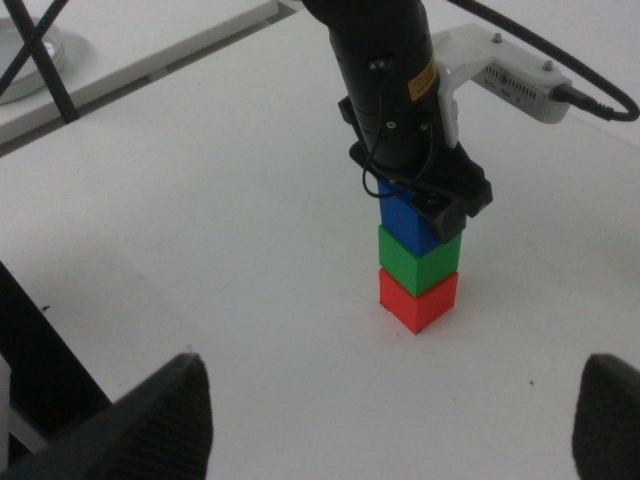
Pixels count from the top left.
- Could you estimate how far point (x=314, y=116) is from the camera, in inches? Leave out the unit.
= 30.0
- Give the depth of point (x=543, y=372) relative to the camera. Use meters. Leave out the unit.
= 0.510
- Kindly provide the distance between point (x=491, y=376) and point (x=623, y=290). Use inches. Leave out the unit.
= 6.5
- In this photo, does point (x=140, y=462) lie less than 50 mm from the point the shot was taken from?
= no
